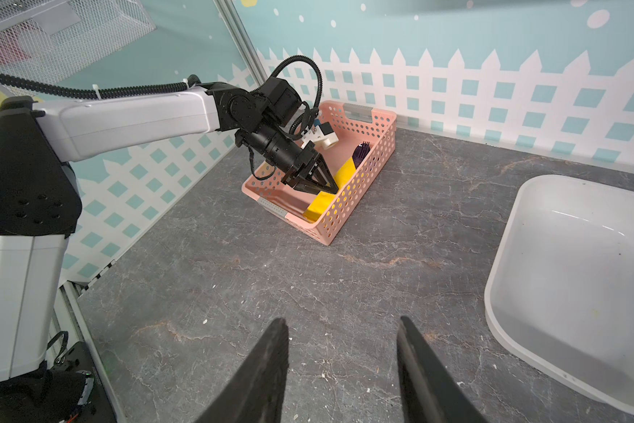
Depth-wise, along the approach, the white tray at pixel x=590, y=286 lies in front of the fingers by 16.9 cm.
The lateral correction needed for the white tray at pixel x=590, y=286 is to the right.
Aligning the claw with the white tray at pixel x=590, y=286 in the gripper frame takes 32.9 cm to the right and 15.4 cm down.
